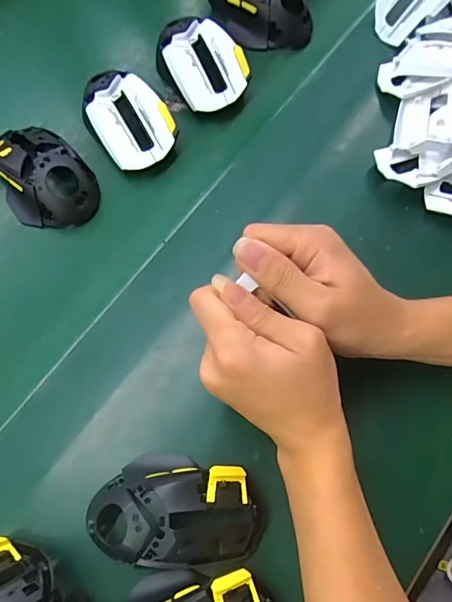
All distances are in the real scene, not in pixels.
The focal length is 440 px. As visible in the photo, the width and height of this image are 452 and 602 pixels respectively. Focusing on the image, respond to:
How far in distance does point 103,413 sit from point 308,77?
38.0 centimetres

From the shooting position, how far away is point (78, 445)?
1.018ft

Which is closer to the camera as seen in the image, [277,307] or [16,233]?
[277,307]

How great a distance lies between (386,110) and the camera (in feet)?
1.404

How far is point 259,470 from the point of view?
0.302 m

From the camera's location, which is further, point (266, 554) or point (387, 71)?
point (387, 71)

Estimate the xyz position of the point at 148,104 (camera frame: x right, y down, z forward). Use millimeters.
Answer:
(-68, -164, 412)

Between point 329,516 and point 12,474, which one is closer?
point 329,516

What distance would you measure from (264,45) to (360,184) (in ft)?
0.594

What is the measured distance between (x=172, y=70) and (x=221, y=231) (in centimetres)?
16.3

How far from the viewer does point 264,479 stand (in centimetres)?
29.9

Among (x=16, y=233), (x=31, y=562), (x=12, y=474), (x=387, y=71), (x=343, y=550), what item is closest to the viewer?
(x=343, y=550)

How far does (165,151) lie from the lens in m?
0.409

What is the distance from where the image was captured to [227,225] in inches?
15.34

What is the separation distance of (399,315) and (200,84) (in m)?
0.285

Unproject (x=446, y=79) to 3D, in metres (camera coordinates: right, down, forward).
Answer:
(0.187, -0.182, 0.408)

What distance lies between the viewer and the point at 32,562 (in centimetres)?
25.7

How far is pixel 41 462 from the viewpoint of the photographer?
0.306 meters

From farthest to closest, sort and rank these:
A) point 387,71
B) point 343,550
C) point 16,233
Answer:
point 387,71, point 16,233, point 343,550

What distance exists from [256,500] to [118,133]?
0.328 metres

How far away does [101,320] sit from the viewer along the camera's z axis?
0.346 meters

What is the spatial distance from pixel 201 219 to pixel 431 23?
0.889 ft

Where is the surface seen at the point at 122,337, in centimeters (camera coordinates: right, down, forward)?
(-8.2, 3.2, 34.2)
